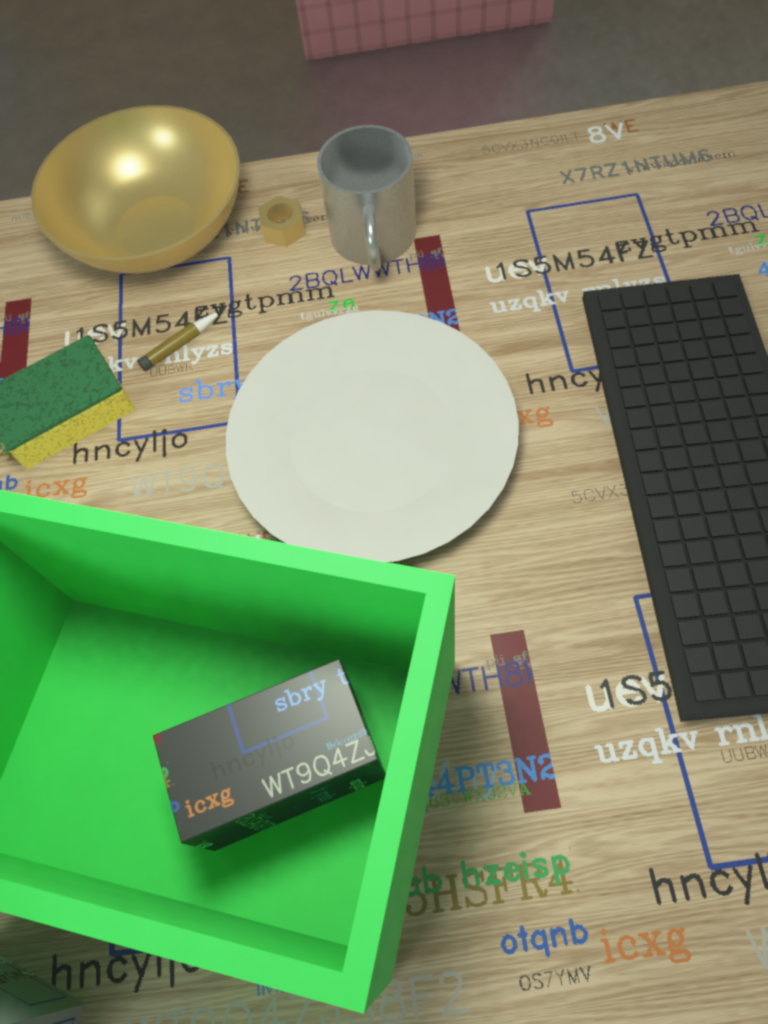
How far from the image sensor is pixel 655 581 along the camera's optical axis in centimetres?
58.0

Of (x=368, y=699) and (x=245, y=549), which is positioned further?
(x=368, y=699)

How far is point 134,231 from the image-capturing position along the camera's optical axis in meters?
0.776

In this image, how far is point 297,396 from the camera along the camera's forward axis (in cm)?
67.9

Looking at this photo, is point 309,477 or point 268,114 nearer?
point 309,477

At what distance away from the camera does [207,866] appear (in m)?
0.532

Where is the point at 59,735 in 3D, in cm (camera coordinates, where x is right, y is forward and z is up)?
(-22.6, 57.6, -15.6)

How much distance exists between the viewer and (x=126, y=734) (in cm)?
57.3

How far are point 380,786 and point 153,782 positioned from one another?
154mm

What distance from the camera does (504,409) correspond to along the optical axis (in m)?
0.645

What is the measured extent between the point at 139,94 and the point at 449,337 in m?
1.504

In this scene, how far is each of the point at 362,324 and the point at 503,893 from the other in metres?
0.443

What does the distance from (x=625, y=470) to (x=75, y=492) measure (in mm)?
431

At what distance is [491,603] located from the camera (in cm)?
59.7

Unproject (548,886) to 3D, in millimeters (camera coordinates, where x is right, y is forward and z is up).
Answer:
(102, 515, -233)

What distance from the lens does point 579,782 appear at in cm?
54.0
